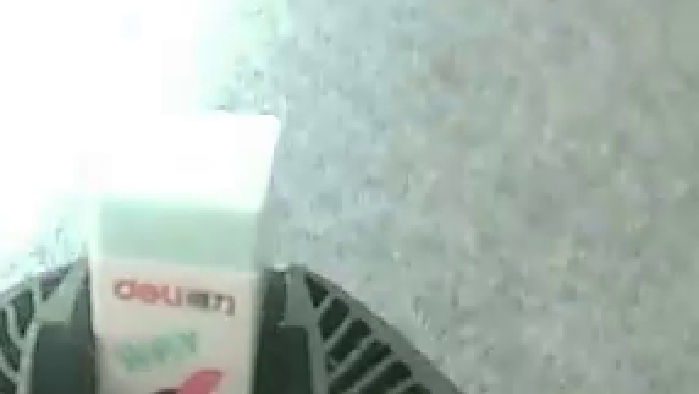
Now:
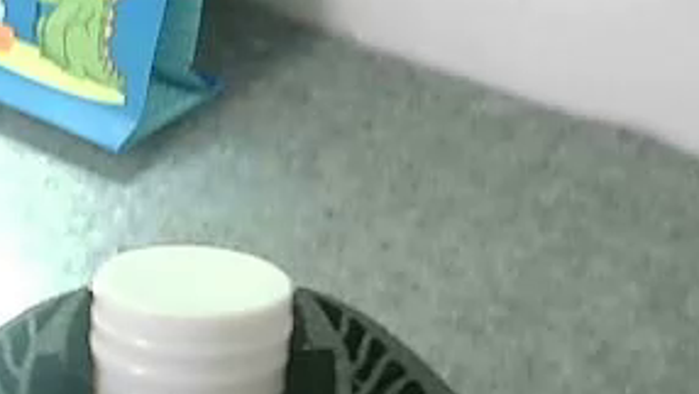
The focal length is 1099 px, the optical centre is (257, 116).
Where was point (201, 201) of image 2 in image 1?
out of view
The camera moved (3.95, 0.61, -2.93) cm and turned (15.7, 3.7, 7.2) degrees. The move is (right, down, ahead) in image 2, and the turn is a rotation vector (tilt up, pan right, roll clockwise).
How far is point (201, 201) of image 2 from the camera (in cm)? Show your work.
Match in image 1: out of view, so can't triangulate
Depth by eye ≈ 56.9 cm
